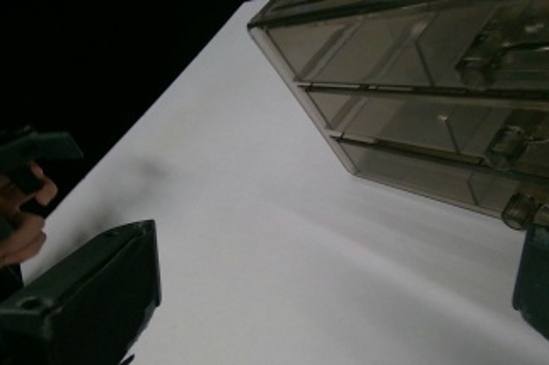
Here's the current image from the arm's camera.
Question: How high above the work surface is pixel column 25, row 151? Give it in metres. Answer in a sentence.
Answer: It's 0.104 m up.

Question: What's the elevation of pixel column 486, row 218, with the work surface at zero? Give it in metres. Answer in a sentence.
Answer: It's 0.000 m up.

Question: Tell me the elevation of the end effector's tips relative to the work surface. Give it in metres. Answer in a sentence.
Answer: I'd estimate 0.072 m.

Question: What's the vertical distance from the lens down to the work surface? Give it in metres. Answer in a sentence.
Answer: It's 0.151 m up.

